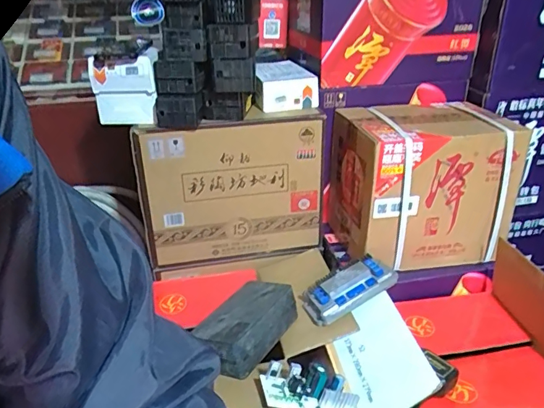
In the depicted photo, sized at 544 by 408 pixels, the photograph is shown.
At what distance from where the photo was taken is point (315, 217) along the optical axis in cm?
102.1

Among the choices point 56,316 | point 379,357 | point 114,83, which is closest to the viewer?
point 56,316

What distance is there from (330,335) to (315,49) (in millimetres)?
557

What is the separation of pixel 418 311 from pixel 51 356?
2.637 feet

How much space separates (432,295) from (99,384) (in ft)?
2.686

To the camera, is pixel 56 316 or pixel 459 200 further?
pixel 459 200

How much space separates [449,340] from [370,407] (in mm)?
250

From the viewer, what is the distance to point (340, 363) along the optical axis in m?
0.788

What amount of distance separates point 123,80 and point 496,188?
73.2 centimetres

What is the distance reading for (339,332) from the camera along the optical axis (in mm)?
828

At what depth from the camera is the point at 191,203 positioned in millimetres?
940

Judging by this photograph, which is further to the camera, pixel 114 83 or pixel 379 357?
pixel 114 83

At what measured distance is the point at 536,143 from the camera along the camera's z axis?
1.094m

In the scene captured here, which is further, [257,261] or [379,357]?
[257,261]

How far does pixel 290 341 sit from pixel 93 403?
586 millimetres

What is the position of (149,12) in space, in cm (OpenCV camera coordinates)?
(-29.6, -46.2, 111.2)

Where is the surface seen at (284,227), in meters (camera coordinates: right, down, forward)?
(0.028, 0.051, 1.010)

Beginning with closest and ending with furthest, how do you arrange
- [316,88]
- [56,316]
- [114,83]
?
[56,316] < [114,83] < [316,88]

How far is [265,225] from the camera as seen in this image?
0.997 m

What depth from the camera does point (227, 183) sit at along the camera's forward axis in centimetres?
93.7

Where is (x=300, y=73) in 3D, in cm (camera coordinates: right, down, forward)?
(6.0, -27.3, 96.3)

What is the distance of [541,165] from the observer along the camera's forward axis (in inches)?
44.01

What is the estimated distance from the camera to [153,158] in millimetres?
873
